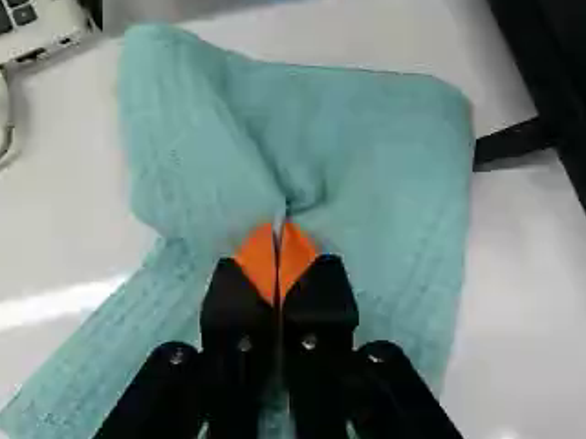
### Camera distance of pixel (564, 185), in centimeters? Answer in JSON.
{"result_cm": 24.2}

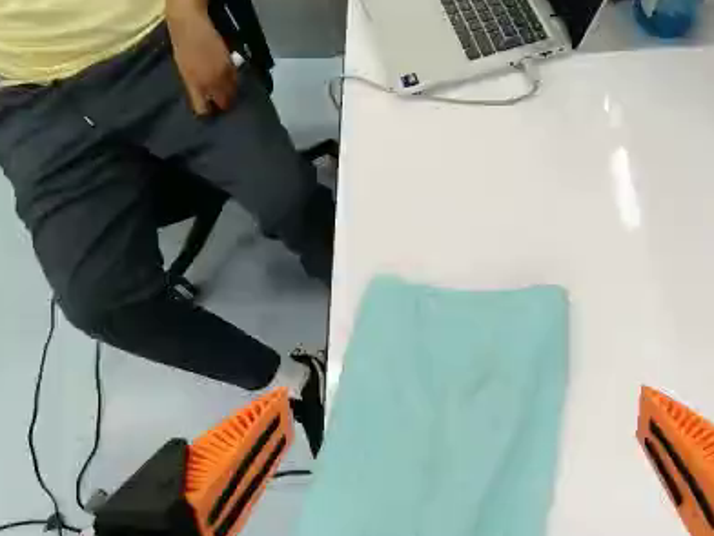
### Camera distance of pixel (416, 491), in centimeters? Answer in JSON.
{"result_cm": 31.5}

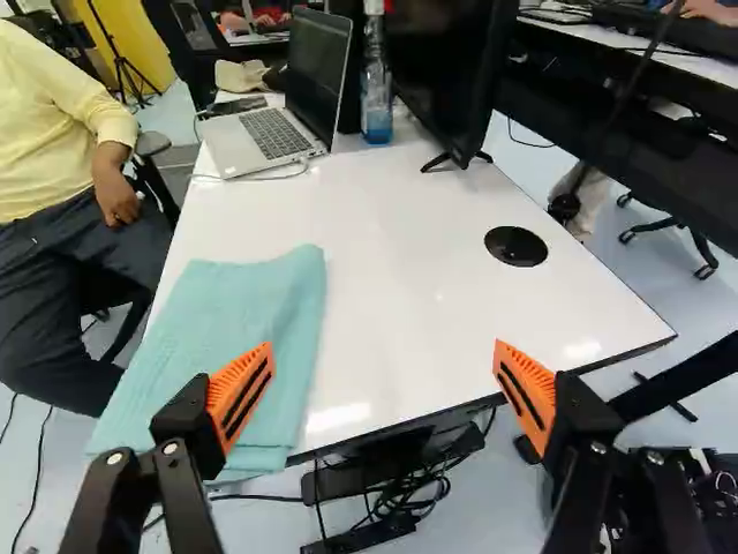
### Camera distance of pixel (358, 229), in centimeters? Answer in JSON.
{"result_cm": 43.4}

